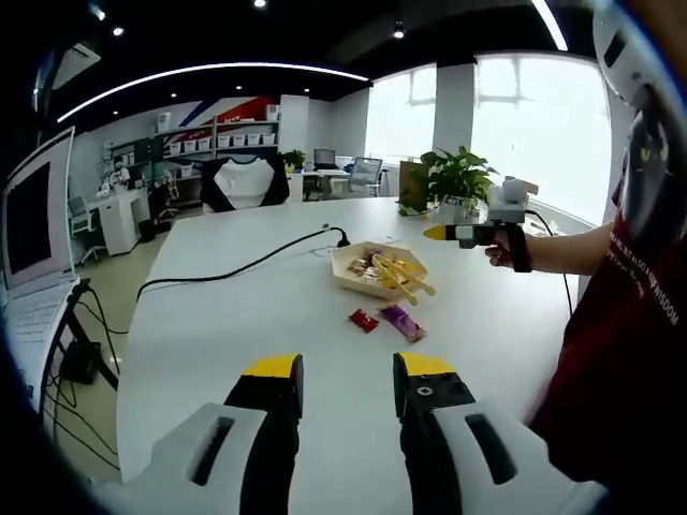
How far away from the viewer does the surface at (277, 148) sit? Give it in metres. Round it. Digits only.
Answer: 4.2
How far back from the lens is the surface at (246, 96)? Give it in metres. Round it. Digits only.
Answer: 3.6
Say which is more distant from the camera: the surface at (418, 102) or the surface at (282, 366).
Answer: surface at (418, 102)
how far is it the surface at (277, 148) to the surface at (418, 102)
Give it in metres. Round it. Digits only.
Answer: 3.0
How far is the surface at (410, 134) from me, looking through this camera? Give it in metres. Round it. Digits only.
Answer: 3.0
